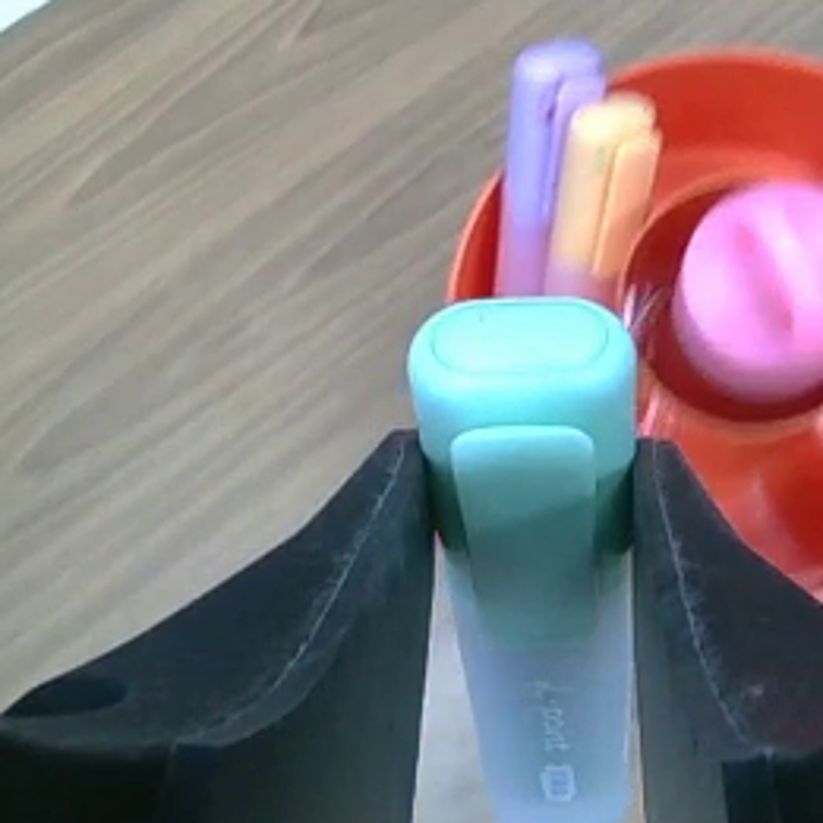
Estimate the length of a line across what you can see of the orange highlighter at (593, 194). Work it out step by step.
Real span ≈ 2.3 cm
Endpoints: (558, 188), (651, 204)
Apparent span = √((651 − 558)² + (204 − 188)²) = 94 px
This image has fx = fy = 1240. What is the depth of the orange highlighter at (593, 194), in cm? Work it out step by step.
Distance from the camera = focal length × real span / apparent span = 1240 × 2.3 / 94 = 30.3 cm
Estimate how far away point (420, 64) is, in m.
0.434
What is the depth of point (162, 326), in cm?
41.7
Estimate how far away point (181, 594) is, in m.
0.399
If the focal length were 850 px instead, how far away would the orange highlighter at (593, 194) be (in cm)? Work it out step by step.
Distance from the camera = focal length × real span / apparent span = 850 × 2.3 / 94 = 20.8 cm
